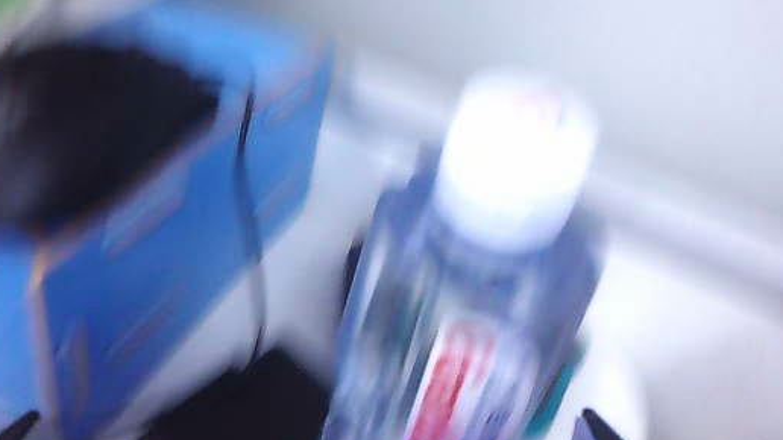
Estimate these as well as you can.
[request] I need the approach-axis distance from the fingertips to the bottle at pixel (466, 311).
[reply] Approximately 52 mm.
[request] I need the approach-axis distance from the fingertips to the mouse at pixel (50, 129).
[reply] Approximately 146 mm.
[request] I need the approach-axis distance from the fingertips to the blue box at pixel (157, 266).
[reply] Approximately 155 mm.
